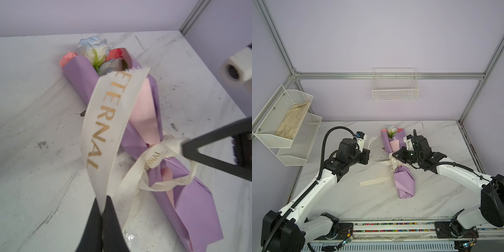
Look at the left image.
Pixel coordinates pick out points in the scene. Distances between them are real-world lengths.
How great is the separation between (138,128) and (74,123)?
14.9cm

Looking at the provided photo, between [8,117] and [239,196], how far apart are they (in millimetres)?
599

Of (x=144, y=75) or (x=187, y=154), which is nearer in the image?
(x=144, y=75)

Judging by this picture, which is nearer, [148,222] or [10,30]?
[148,222]

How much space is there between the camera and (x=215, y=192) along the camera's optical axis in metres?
0.405

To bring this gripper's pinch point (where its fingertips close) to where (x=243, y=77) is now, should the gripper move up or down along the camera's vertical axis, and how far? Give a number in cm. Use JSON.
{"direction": "up", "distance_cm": 10.0}

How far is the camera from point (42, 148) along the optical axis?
0.895 ft

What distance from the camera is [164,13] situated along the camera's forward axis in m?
0.605

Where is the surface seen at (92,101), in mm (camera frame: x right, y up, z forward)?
(-22, 15, 89)

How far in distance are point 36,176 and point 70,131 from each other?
10.8 cm

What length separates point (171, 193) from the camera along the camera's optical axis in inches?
10.23

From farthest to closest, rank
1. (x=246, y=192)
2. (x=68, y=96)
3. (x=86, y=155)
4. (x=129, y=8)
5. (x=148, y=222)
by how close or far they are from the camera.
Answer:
(x=129, y=8)
(x=246, y=192)
(x=68, y=96)
(x=148, y=222)
(x=86, y=155)

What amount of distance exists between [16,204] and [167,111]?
0.427 meters

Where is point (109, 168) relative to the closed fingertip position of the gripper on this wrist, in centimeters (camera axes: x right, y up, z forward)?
(0.7, 2.9, -1.9)

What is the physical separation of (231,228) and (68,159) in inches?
16.06

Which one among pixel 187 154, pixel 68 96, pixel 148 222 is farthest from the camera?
pixel 68 96

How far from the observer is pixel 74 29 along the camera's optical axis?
0.442 m

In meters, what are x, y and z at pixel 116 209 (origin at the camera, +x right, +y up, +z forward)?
(-0.012, -0.091, 0.167)

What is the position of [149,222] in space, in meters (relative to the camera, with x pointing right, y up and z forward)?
(0.045, -0.183, 0.305)

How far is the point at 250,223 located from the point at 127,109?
50.6cm

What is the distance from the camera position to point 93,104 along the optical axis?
0.087 m

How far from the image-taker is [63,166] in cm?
27.7

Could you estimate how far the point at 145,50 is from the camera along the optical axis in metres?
0.550

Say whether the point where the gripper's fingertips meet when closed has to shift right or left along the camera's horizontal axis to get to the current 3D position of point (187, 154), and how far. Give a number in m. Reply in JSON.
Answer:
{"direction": "right", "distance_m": 0.088}

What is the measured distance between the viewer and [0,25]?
32.5 cm

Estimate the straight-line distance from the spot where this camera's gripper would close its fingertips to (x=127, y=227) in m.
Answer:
0.234

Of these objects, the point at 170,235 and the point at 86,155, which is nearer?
the point at 86,155
